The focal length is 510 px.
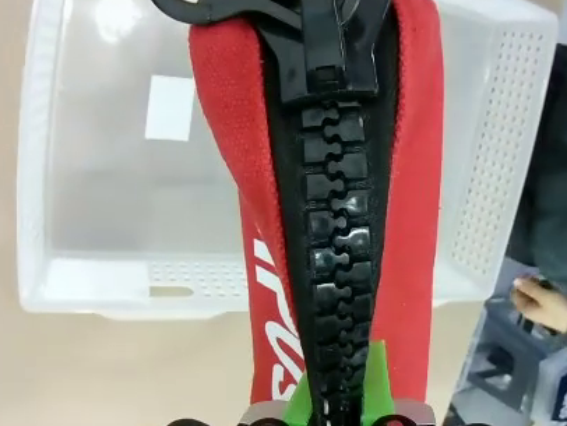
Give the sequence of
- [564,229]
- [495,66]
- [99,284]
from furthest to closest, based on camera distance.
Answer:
[564,229]
[495,66]
[99,284]

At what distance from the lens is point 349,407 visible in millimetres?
115

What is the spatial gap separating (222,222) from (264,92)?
1.106 ft

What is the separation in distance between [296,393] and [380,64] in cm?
7.9

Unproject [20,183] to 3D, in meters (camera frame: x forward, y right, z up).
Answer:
(0.301, -0.173, 0.020)

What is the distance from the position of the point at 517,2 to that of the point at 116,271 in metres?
0.407

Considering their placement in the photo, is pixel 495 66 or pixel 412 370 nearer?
pixel 412 370

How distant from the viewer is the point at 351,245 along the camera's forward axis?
10.2cm

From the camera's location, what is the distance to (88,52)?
14.06 inches

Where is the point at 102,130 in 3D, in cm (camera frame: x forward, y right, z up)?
(37.9, -14.3, 6.5)

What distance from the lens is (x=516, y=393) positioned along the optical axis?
159.5cm

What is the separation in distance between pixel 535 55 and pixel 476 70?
0.221 feet

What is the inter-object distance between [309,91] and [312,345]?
54 millimetres

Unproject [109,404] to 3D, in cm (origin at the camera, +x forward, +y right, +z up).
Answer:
(45.3, -17.4, -18.4)

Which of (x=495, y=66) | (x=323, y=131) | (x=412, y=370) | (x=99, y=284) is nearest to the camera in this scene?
(x=323, y=131)

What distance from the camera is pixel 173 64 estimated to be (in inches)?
15.03

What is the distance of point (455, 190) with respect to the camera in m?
0.509

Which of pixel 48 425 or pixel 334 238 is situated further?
pixel 48 425

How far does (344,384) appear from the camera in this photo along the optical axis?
0.369 ft

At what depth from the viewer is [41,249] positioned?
36.9 cm

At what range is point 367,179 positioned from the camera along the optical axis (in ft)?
0.329

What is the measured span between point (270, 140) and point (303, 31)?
2.3 cm

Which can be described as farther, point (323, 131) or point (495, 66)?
point (495, 66)
